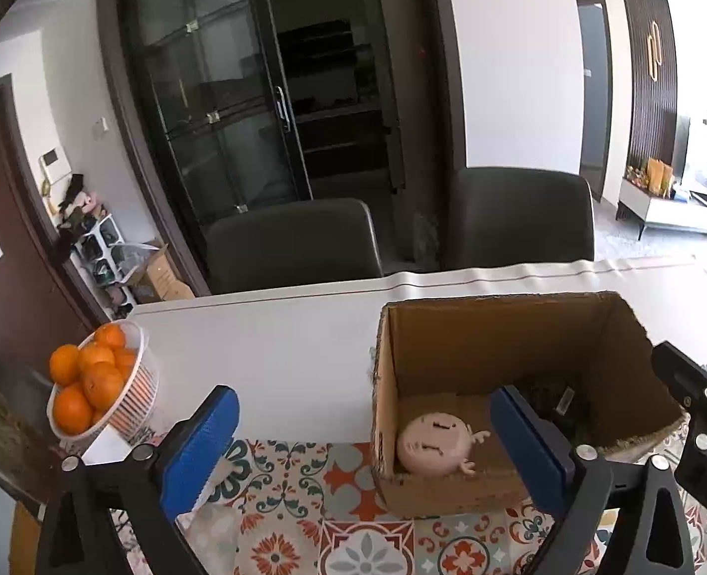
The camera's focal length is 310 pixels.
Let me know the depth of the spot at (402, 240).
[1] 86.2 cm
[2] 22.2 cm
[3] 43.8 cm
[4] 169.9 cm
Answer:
4
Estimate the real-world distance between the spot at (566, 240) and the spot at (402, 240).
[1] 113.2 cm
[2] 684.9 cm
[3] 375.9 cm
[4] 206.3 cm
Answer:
1
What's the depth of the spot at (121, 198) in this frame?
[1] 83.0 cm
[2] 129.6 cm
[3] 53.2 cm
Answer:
2
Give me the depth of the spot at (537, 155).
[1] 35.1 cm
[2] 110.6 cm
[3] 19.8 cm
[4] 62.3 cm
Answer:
2
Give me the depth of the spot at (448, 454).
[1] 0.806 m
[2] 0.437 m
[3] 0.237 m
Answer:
3
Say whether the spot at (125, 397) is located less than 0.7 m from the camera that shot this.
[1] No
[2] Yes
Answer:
2
